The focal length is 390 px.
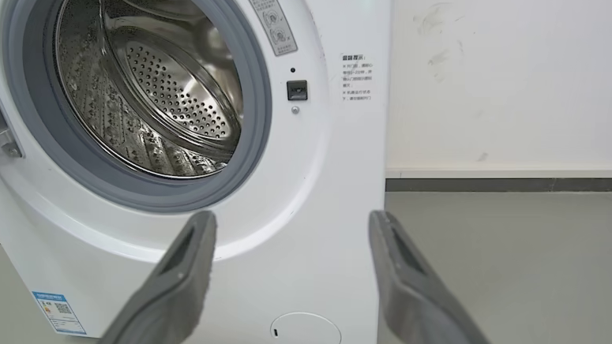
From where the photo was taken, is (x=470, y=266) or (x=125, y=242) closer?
(x=125, y=242)

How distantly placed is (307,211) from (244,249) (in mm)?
116

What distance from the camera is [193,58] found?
0.82 m

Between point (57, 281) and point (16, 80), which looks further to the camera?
point (57, 281)

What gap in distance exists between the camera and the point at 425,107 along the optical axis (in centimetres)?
101.4

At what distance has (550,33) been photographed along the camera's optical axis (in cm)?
91.0

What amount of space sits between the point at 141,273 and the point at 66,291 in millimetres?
170

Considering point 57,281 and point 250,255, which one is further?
point 57,281

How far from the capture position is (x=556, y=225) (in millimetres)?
962

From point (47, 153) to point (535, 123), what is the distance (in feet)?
3.44

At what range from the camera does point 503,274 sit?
32.65 inches

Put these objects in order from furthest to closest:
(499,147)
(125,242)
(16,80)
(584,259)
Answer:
(499,147) → (584,259) → (125,242) → (16,80)

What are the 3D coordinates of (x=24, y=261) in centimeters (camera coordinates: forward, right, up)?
(60.7, -46.7, -14.8)

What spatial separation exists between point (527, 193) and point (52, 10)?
113.4cm

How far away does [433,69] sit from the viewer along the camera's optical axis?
971 millimetres

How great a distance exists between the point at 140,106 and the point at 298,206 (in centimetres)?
53.9

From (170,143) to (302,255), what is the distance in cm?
45.2

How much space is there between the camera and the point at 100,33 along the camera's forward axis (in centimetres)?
79.9

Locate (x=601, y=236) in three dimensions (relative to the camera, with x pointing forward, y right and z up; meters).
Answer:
(0.916, 0.684, -0.150)

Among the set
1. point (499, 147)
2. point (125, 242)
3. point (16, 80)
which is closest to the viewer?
point (16, 80)

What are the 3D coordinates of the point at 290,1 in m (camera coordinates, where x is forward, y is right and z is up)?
(0.395, -0.016, 0.167)

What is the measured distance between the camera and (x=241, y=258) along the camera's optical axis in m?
0.54

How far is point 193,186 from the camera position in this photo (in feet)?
1.73
